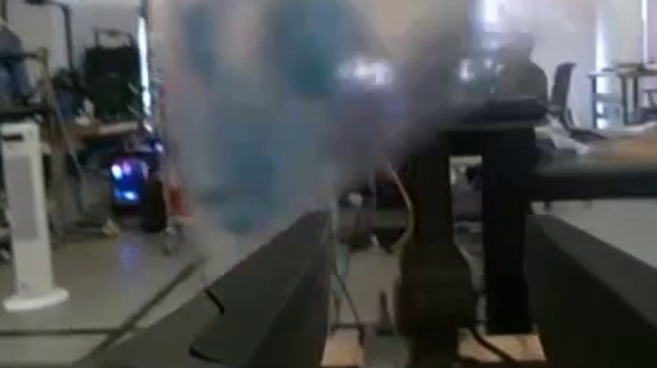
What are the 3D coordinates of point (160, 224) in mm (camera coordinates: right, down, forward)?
(-1124, 268, 4295)

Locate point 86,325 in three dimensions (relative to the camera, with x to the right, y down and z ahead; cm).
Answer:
(-108.2, 63.1, 291.8)

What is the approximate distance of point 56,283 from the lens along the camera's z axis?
3.484 metres

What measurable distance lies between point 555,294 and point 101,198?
450.8cm

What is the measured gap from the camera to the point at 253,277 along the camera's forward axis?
79 millimetres

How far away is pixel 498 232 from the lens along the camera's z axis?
3.270 feet

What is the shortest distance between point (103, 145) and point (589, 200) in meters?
3.865

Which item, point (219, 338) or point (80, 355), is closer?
point (219, 338)

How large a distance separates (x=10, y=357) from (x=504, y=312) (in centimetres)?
232.6

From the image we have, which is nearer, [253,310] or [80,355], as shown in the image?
[253,310]

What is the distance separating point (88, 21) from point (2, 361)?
296.8 centimetres

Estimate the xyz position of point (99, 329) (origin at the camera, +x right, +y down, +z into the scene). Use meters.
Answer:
(-1.011, 0.641, 2.883)

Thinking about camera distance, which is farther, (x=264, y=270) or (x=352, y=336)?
(x=352, y=336)

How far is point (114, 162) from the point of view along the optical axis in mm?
4274

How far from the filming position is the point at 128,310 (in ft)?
10.070

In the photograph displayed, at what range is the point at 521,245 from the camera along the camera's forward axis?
39.12 inches

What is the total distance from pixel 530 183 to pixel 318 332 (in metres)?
0.947

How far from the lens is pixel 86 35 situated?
468.9cm

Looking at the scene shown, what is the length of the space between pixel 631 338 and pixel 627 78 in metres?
4.791

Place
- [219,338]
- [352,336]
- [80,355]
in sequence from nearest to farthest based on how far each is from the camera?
[219,338] < [352,336] < [80,355]

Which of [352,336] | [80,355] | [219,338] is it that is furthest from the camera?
[80,355]

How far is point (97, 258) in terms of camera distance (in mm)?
4002

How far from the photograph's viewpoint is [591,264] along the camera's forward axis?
0.268 feet
